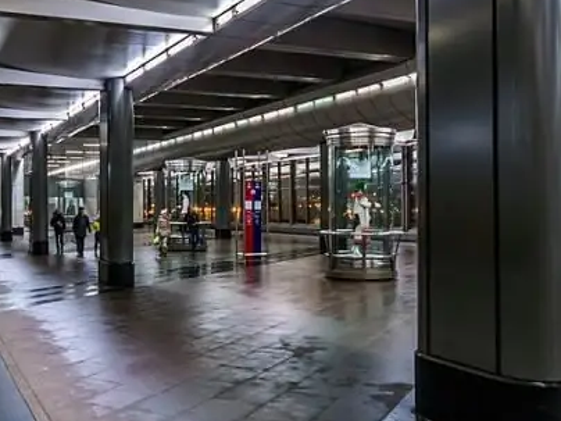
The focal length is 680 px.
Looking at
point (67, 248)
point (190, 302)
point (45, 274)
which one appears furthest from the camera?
point (67, 248)

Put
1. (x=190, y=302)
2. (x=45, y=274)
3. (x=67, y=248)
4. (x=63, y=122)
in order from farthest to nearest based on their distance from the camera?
(x=67, y=248), (x=63, y=122), (x=45, y=274), (x=190, y=302)

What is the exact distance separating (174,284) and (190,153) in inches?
525

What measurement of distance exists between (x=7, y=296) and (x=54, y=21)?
18.2ft

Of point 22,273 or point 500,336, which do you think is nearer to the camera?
point 500,336

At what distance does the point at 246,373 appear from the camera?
21.0ft

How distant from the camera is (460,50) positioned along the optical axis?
4.86 meters

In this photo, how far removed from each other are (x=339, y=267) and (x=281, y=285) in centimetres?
178

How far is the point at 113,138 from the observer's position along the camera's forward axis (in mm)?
13189

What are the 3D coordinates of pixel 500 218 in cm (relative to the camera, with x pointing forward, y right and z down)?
(463, 138, 5)

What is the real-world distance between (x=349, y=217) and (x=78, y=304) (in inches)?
261

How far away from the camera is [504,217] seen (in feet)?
15.1

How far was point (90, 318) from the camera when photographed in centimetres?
929

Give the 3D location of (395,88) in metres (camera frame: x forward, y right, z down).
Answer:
(14.38, 2.26, -2.50)

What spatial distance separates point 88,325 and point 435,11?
19.5 ft

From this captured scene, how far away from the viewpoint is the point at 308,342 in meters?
7.91

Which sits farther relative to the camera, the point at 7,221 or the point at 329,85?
the point at 7,221

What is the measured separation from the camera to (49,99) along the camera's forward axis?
1678 centimetres

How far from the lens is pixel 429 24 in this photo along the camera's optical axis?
5.11 m

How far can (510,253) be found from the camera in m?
4.57

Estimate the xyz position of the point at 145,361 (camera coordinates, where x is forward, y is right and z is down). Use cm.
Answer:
(673, -137, 151)

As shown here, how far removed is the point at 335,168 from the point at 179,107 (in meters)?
7.48
